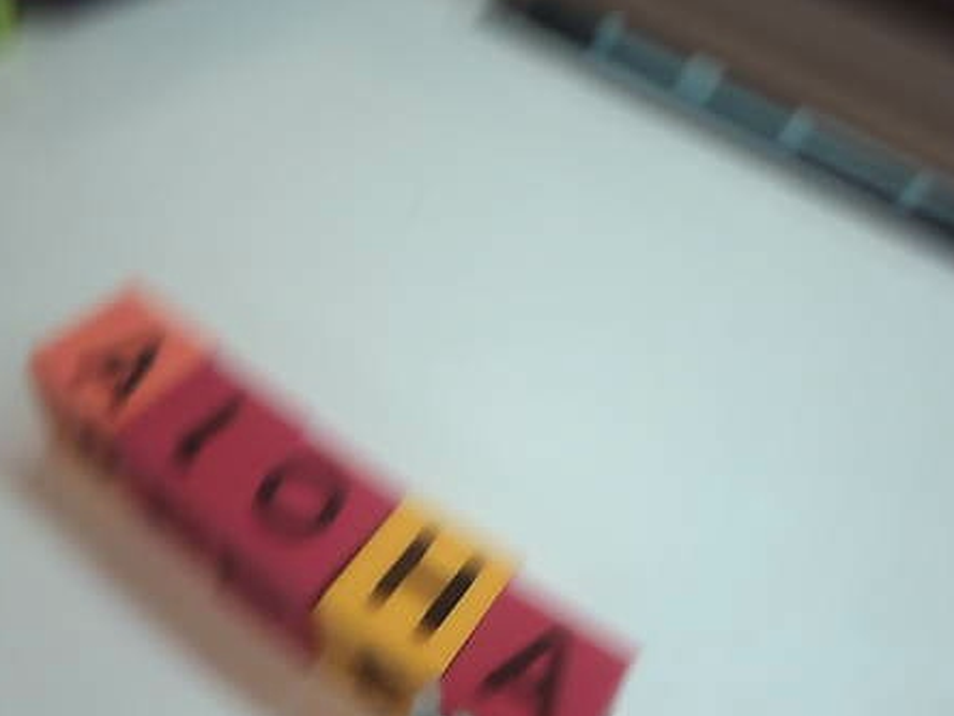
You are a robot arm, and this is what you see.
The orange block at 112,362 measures 5.9 cm across.
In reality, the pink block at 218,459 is 5.5 cm wide.
